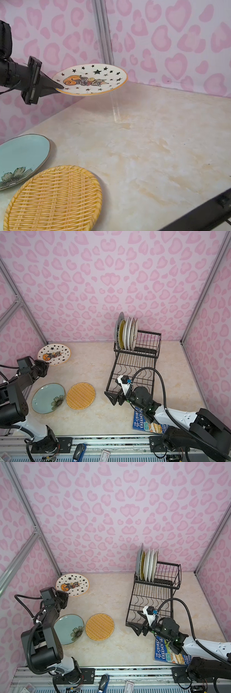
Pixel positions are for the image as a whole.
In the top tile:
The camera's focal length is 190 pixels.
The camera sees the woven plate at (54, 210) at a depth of 31.7cm.
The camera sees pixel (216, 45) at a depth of 57.3cm.
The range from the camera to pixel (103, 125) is 54.8cm.
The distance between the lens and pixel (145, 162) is 40.1cm.
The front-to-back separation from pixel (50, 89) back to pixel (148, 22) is 19.4cm.
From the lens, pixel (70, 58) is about 75.3cm away.
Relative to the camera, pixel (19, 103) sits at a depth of 64.6cm.
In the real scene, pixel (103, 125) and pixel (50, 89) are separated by 17.2cm, point to point.
